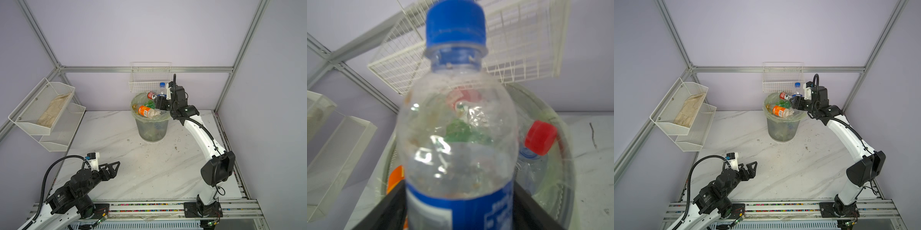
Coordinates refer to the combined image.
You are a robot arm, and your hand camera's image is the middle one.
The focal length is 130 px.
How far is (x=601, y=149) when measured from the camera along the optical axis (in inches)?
13.52

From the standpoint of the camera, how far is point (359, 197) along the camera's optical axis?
615mm

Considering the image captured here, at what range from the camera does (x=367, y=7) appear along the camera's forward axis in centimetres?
30.4

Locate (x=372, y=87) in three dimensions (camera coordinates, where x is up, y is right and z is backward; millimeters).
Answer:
(131, -448, -636)

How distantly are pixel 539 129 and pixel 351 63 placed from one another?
2.310 ft

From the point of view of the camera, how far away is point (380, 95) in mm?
676

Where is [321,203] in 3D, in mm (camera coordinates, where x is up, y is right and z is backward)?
(-259, -437, -393)

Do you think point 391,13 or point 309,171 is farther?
point 309,171

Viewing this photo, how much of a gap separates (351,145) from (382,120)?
197 millimetres

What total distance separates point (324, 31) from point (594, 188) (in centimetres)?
88.3

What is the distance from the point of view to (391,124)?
75.2 cm

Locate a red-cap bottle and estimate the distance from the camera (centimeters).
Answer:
(540,137), 13.6 centimeters

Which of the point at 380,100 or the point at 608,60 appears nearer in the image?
the point at 608,60

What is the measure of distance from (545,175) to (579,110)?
1.275 feet

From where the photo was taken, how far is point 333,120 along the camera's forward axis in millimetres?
517

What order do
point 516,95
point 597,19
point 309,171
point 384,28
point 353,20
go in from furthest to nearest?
point 309,171, point 353,20, point 384,28, point 597,19, point 516,95

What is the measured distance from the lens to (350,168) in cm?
47.1

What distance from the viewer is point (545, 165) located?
15.1 cm
